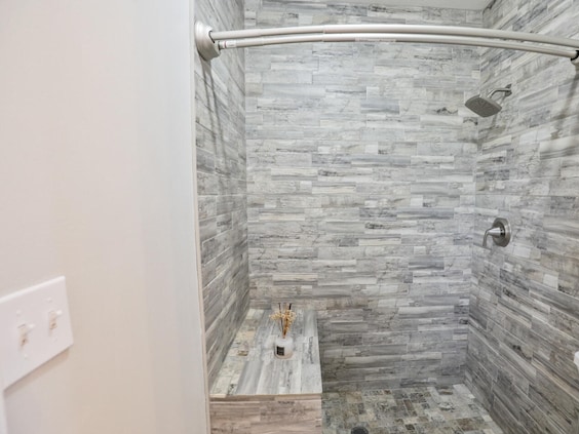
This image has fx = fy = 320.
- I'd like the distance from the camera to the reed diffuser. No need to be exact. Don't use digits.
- one hundred thirty-six centimetres
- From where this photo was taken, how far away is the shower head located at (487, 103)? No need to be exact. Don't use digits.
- one hundred thirty-five centimetres
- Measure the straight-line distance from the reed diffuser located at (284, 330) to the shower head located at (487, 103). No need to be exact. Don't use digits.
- one hundred thirty centimetres
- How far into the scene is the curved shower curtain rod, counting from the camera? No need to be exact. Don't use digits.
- ninety-four centimetres
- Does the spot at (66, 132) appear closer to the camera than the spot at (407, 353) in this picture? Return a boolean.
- true
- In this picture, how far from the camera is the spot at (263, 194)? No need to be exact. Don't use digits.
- one hundred sixty centimetres
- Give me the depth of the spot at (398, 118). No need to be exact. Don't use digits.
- one hundred sixty centimetres
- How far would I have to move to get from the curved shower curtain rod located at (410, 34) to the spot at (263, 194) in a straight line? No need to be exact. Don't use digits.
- ninety-seven centimetres
